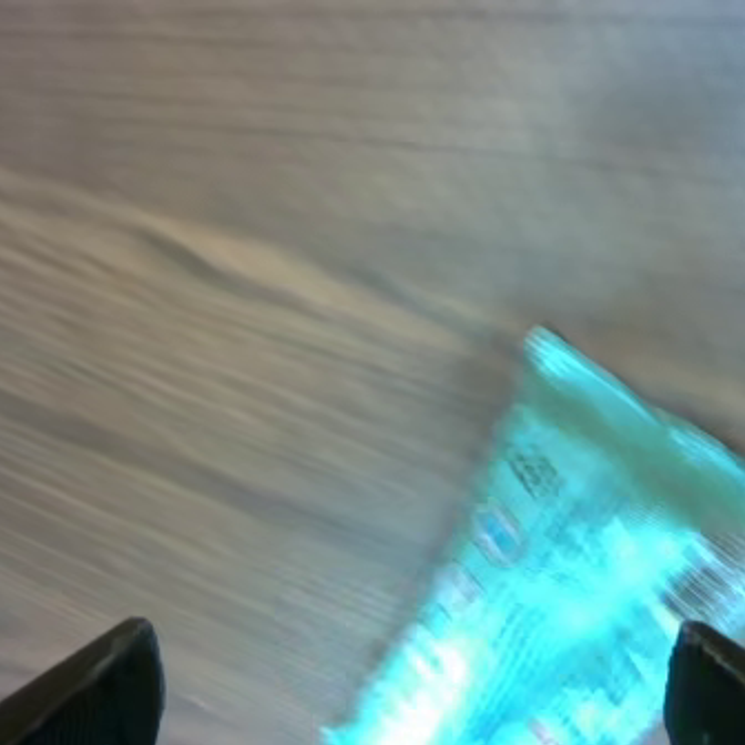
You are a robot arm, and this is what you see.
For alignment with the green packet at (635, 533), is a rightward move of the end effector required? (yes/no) yes
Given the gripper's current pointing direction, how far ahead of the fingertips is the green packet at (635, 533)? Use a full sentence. The axial distance from the jaws to the green packet at (635, 533) is 0.081m.
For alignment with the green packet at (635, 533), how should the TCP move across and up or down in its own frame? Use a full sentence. It's 0.057m to the right and 0.037m down in the gripper's frame.
